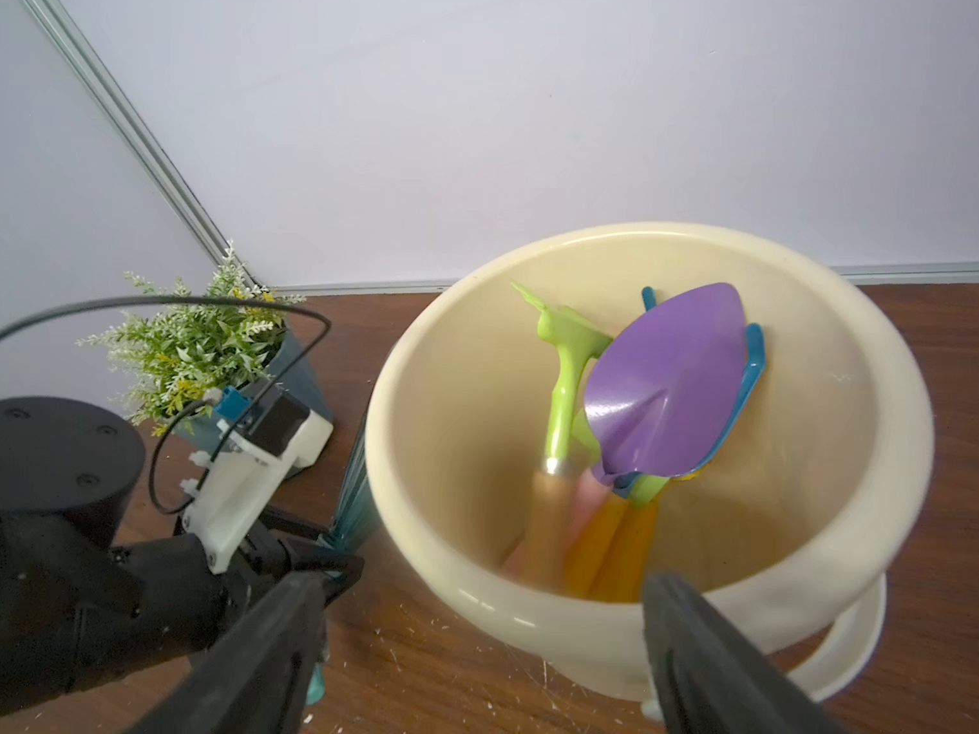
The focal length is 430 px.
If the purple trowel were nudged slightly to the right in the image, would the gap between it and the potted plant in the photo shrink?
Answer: no
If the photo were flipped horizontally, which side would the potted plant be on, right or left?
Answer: right
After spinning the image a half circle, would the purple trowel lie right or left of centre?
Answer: left
